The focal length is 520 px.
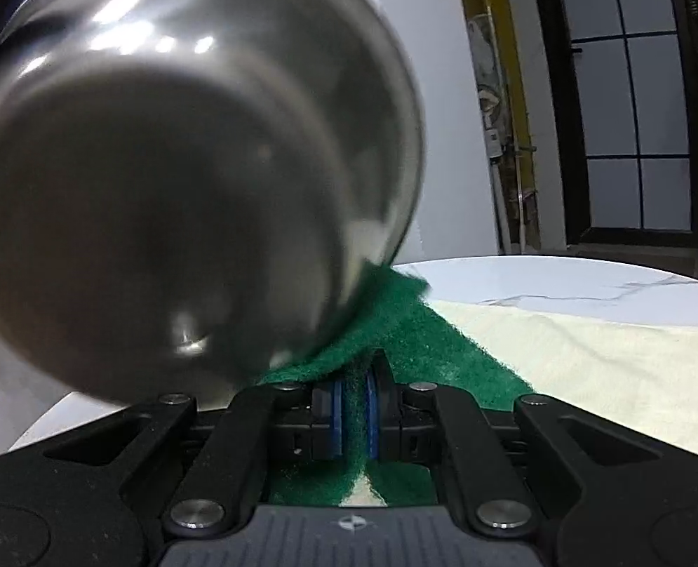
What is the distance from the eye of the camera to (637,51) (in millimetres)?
1749

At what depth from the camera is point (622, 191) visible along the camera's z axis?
6.696ft

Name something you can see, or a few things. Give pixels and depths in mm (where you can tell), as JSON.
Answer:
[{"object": "pale cloth", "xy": [640, 381], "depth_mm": 266}, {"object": "bowl", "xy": [176, 156]}]

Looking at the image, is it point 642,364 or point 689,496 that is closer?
point 689,496

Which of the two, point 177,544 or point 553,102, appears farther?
point 553,102

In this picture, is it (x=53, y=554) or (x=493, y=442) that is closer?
(x=53, y=554)

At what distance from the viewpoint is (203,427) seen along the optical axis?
3.30 inches

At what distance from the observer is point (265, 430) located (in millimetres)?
83

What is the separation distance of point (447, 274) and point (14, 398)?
72.1 centimetres

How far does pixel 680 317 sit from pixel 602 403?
0.117m

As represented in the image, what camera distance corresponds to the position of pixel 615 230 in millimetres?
2113

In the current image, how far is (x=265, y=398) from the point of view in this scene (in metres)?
0.092

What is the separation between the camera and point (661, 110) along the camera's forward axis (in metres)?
1.784

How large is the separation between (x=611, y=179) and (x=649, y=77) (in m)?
0.488

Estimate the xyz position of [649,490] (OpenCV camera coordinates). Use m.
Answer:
(0.039, 0.028, 0.057)

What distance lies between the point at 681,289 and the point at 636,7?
1.952m

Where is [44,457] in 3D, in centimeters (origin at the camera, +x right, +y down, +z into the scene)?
(-4.4, 2.6, 6.4)

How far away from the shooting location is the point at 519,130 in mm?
2127
